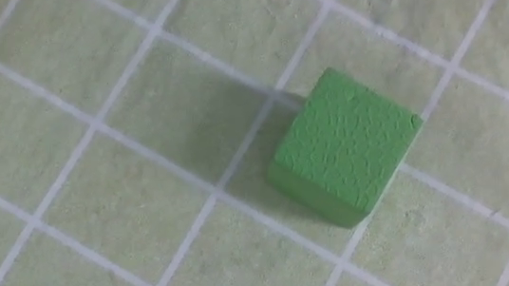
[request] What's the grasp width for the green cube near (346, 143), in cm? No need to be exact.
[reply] Best guess: 3 cm.
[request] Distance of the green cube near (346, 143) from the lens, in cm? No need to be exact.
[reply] Estimated at 25 cm.
